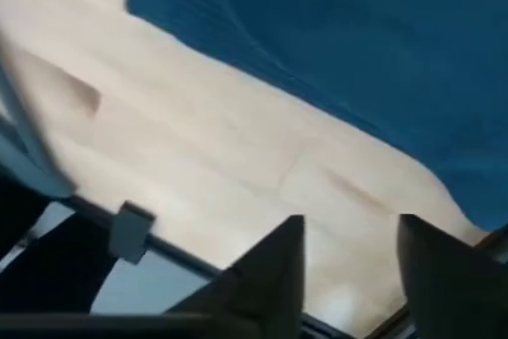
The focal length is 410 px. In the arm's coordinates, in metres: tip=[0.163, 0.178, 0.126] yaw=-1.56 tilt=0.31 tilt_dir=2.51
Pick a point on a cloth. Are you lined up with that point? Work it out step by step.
Cloth: at (372, 43)
Going straight down, the gripper lands at: (377, 63)
Error right in the picture ≈ -0.003 m
Error up in the picture ≈ 0.009 m
Picture right, in the arm's axes = (cos(yaw), sin(yaw)) = (cos(-1.56), sin(-1.56)) = (0.011, -1.000)
Picture up, in the arm's axes = (-sin(yaw), cos(yaw)) = (1.000, 0.011)
Move = error right * picture right + error up * picture up = -0.003 * (0.011, -1.000) + 0.009 * (1.000, 0.011) = (0.009, 0.003) m
New position = tip + move = (0.163, 0.178) + (0.009, 0.003) = (0.172, 0.181) m
Distance to move = sqrt(0.009^2 + 0.003^2) = 0.009 m
Lined up (within 0.02 m)? 0.009 < 0.02, so yes
